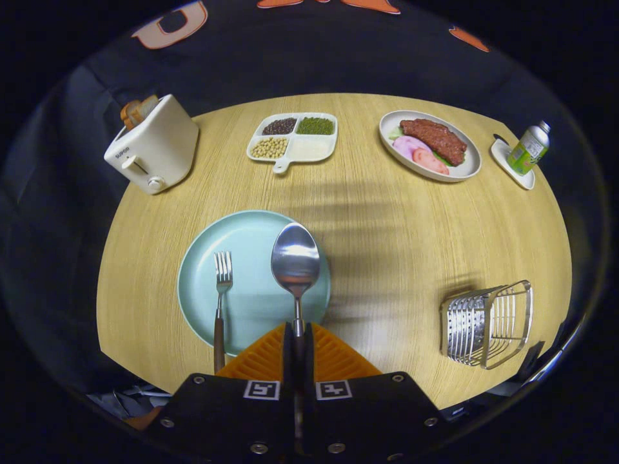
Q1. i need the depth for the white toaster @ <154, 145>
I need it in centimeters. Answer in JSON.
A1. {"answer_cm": 25.5}

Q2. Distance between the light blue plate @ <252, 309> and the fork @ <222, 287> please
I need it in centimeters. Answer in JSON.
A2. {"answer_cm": 5.3}

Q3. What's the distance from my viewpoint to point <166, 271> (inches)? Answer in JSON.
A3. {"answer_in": 11.1}

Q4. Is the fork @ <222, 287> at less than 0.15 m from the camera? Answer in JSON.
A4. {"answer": false}

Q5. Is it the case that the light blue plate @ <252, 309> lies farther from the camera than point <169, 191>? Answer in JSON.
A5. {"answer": false}

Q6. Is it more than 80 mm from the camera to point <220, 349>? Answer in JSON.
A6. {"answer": true}

